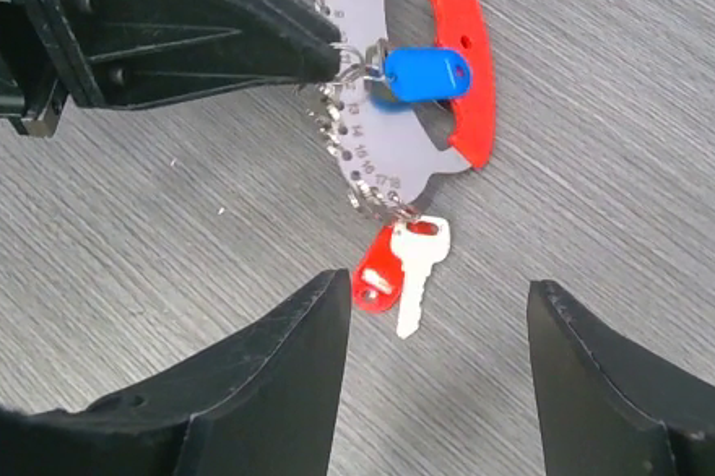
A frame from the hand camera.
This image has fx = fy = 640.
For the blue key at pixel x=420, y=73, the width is 2.3 centimetres.
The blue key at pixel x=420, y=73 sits 26.0 centimetres from the camera.
